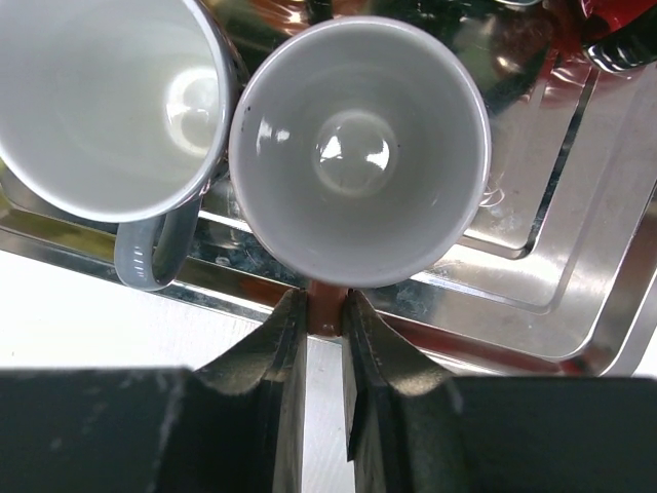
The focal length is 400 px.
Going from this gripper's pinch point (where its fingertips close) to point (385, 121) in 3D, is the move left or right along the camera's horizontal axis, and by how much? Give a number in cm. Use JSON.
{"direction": "right", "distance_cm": 2.0}

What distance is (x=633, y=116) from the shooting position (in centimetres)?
18.1

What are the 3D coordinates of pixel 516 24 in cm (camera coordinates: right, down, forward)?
(8.3, -10.1, 17.6)

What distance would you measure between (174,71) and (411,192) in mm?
115

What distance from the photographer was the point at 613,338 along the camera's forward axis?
0.636ft

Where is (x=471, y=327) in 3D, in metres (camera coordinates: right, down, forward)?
(0.071, 0.038, 0.200)

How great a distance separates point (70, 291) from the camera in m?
0.20

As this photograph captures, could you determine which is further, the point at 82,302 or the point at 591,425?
the point at 82,302

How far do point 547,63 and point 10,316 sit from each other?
0.29 metres

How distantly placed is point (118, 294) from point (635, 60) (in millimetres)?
233

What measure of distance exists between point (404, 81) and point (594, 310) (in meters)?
0.16

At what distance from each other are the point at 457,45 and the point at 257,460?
7.25 inches

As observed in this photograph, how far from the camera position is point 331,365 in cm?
20.6

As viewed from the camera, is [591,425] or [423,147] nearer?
[591,425]

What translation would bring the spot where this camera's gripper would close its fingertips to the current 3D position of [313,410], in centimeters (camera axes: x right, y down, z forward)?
(-0.7, 6.6, 6.2)

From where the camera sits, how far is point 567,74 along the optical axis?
179 millimetres

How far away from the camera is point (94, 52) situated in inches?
5.13

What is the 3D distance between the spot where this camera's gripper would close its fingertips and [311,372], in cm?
7.3

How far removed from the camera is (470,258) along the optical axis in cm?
19.5

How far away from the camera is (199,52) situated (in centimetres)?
16.0

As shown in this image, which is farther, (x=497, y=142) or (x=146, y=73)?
(x=497, y=142)

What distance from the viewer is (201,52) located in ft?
0.53

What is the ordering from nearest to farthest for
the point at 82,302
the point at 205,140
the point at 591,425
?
the point at 591,425 < the point at 205,140 < the point at 82,302

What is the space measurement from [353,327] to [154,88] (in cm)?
13.5

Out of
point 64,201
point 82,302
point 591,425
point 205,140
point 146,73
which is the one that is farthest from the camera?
point 82,302

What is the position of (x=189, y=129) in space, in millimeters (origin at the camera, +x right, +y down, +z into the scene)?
(-64, -55, 181)

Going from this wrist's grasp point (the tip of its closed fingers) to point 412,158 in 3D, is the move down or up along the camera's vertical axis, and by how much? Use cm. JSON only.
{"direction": "up", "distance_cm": 4.8}
